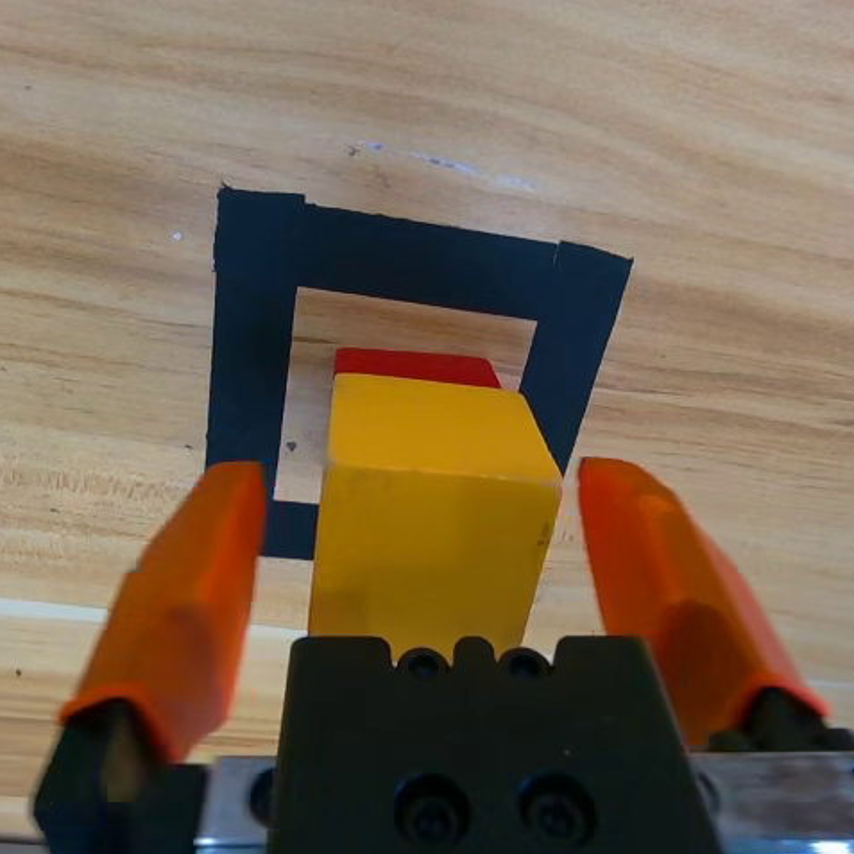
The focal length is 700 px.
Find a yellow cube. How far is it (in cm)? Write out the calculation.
Pixel: (430, 509)
Edges: (321, 493), (556, 521)
Apparent size = √((556 − 321)² + (521 − 493)²) = 237 px
Actual size ≈ 3.8 cm
Distance from the camera = focal length × actual size / apparent size = 700 × 3.8 / 237 = 11.2 cm
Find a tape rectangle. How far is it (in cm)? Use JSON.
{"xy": [242, 323], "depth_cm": 17.8}
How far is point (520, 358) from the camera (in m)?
0.186
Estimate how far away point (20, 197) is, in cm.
16.2
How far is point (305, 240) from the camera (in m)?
0.170
